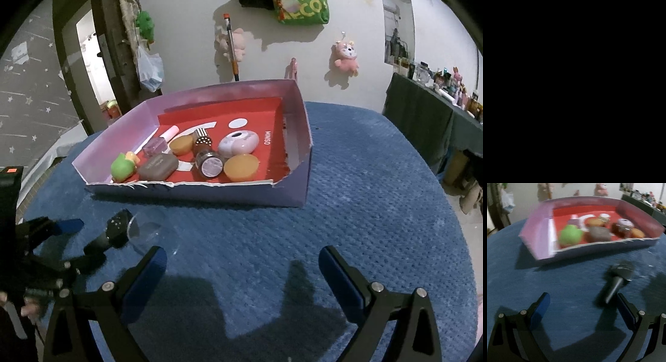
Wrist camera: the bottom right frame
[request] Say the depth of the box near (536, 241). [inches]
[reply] 5.8 in.
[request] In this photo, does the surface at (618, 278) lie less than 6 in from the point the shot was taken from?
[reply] Yep.
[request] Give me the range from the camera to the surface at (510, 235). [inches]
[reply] 8.9 in.
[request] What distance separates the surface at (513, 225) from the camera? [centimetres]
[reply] 27.1 cm.
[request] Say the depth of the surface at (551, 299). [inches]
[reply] 4.6 in.
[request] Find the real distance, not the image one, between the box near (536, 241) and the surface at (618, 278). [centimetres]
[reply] 15.3 cm.
